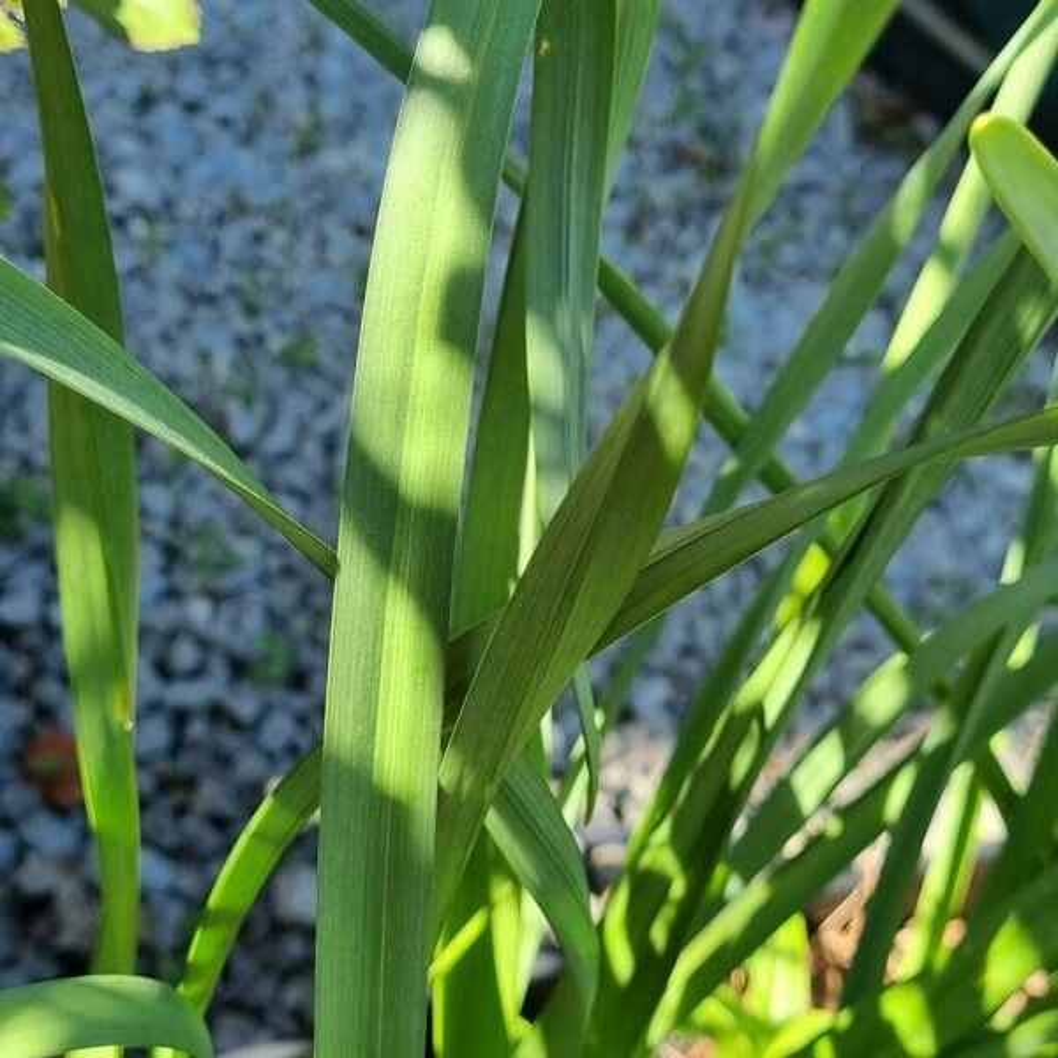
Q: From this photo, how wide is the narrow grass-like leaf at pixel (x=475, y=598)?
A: About 1.2 cm.
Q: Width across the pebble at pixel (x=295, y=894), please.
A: Somewhere near 1.5 cm.
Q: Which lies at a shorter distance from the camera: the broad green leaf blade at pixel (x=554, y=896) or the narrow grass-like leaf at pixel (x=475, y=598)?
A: the broad green leaf blade
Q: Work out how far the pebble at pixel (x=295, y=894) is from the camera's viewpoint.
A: Maybe 75.4 cm.
